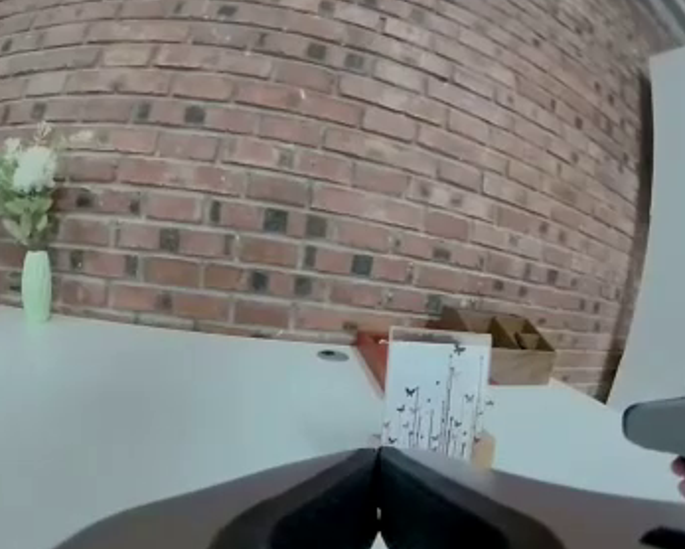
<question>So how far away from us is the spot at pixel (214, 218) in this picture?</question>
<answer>0.536m</answer>
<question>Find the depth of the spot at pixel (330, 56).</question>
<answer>0.544m</answer>
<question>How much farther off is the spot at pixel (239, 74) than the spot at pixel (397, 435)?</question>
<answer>0.324m</answer>
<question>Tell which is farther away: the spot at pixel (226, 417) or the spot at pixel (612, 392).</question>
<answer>The spot at pixel (612, 392)</answer>
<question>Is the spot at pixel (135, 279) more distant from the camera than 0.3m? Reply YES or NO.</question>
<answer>YES</answer>
